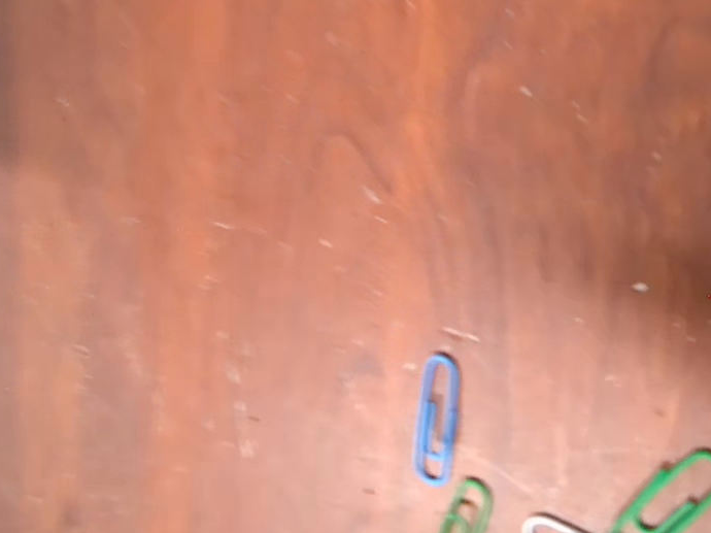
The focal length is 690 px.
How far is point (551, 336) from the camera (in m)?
0.14
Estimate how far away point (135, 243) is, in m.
0.20
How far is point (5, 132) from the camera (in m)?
0.22
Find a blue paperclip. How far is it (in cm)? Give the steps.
Pixel: (436, 431)
Edge pixels: (431, 484), (444, 353)
Size in pixels = sqrt((444 - 431)^2 + (484 - 353)^2) = 132 px
True size: about 2.9 cm
Distance from the camera = focal length * true size / size in pixels = 690 * 2.9 / 132 = 15.2 cm
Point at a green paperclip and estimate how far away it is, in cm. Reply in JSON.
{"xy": [456, 518], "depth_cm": 15.2}
